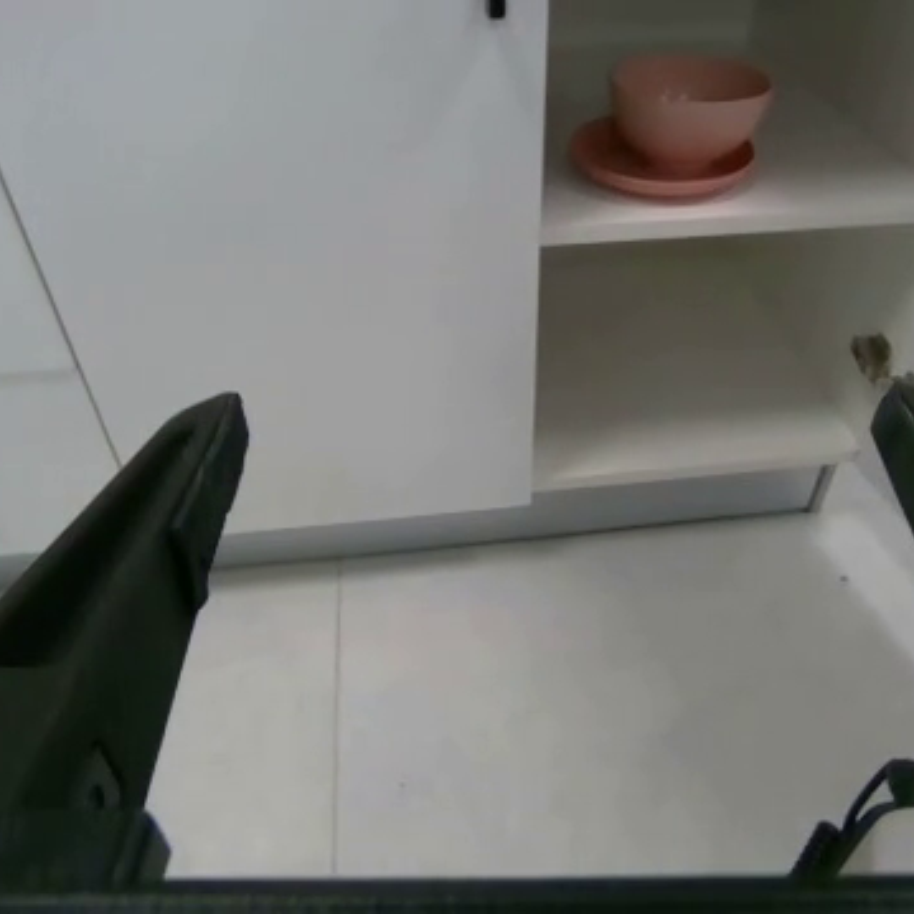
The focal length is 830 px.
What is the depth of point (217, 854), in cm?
69.6
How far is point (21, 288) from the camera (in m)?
0.628
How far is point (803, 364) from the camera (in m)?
0.973
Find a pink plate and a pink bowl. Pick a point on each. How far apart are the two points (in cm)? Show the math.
Pink plate: pixel (615, 166), depth ≈ 72.9 cm
Pink bowl: pixel (671, 123), depth ≈ 69.7 cm
Difference across the image ≈ 5.0 cm
Depth difference = 72.9 - 69.7 = 3.2 cm
Total distance = √(difference across the image² + depth difference²) = √(5.0² + 3.2²) = 5.9 cm
